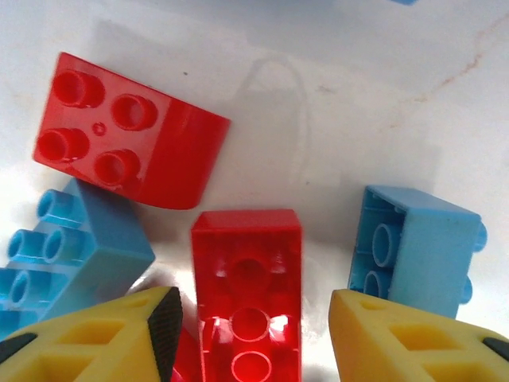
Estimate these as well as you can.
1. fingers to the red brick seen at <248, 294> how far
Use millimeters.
4 mm from the fingertips.
